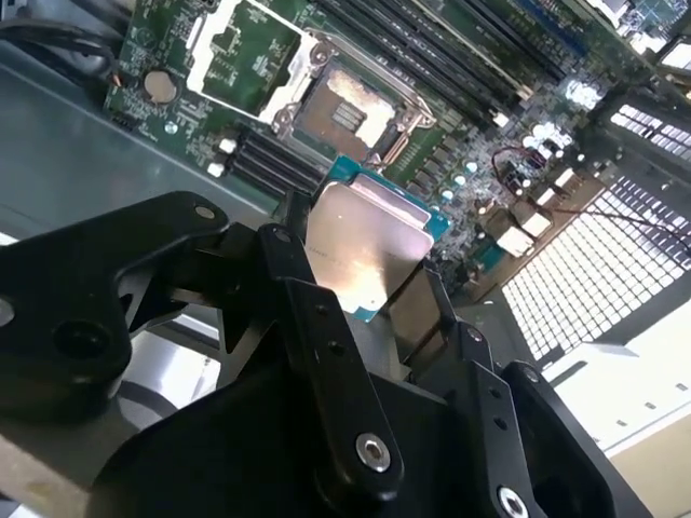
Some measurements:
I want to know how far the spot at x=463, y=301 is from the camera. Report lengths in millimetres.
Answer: 344
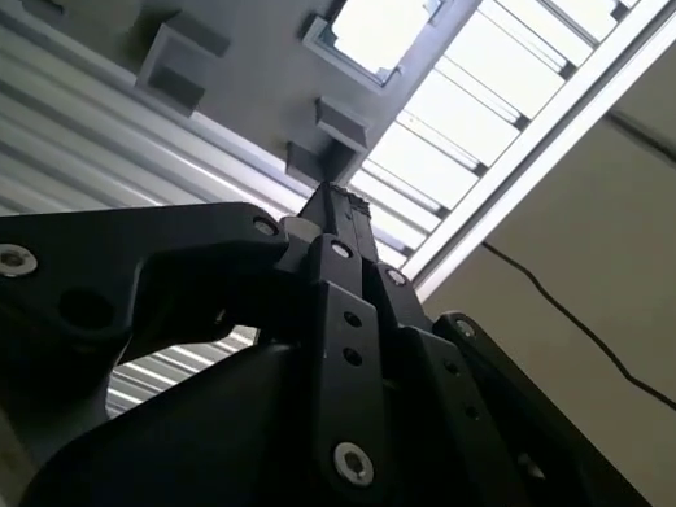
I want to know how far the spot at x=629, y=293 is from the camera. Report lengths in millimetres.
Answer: 1521
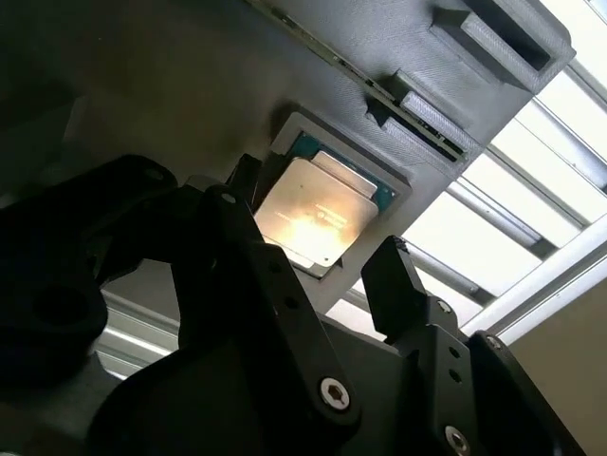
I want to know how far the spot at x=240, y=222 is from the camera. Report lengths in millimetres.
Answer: 101
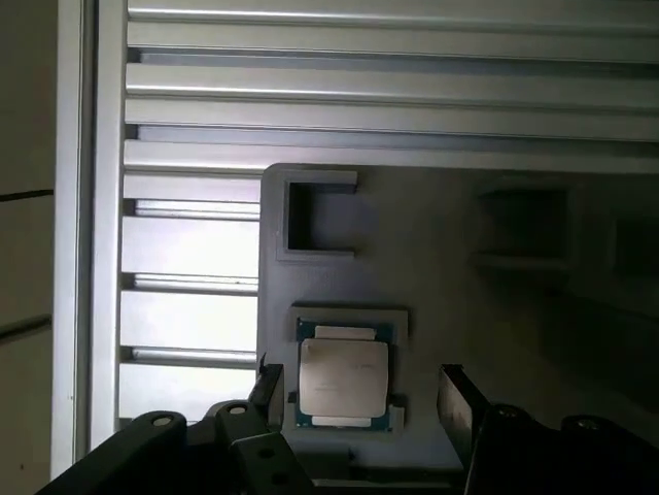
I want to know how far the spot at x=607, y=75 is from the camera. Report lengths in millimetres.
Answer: 208
